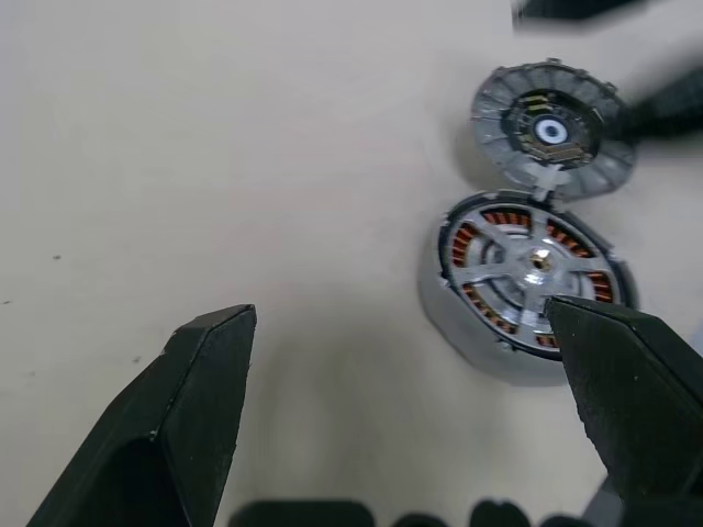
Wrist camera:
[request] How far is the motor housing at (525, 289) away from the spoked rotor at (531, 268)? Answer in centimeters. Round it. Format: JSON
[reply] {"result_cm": 1}
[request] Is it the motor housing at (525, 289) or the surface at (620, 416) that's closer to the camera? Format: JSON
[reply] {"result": "surface at (620, 416)"}
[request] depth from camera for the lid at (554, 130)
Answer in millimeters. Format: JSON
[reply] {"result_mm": 208}
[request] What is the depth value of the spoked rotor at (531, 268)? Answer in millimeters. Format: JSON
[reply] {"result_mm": 182}
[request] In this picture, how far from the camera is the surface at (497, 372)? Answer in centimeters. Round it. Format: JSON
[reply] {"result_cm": 17}
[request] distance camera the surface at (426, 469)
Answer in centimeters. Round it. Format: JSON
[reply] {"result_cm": 15}
